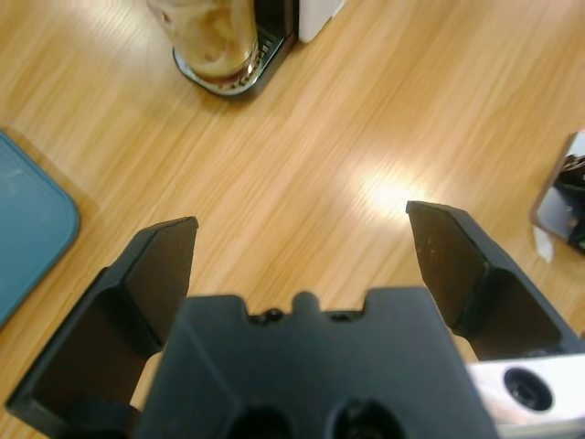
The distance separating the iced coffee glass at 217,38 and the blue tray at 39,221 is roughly 229 millimetres.
